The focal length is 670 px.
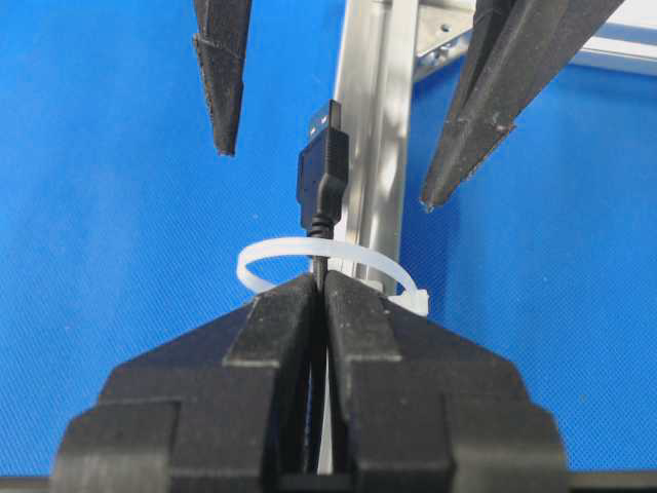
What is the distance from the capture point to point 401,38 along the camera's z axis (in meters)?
0.268

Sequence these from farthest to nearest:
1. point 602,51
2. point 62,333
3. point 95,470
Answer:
1. point 602,51
2. point 62,333
3. point 95,470

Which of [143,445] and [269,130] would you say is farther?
[269,130]

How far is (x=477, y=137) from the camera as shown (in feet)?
0.439

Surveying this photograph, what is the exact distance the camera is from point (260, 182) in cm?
26.6

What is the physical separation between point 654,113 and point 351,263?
168 mm

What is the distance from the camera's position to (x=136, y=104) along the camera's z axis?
27.9 cm

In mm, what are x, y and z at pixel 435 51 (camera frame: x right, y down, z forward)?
(45, -82, 267)

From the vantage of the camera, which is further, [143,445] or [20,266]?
[20,266]

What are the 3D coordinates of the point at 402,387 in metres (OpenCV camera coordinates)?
(0.010, 0.017, 0.089)

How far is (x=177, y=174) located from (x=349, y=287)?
0.490ft

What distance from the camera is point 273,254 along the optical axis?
0.163 meters

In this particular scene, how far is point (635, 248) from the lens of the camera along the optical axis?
0.263 meters

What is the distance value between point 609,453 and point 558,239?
0.082 m

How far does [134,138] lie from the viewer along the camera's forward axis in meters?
0.271

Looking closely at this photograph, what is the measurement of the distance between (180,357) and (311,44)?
0.229m

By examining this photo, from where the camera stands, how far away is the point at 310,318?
0.138m

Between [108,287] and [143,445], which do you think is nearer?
[143,445]

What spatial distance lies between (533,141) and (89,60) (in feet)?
0.632

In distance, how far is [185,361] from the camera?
9.8 cm

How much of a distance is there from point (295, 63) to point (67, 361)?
0.157m

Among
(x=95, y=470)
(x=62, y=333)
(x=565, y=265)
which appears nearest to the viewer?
(x=95, y=470)

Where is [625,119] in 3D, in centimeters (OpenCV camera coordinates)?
(13.1, -5.9, 28.9)
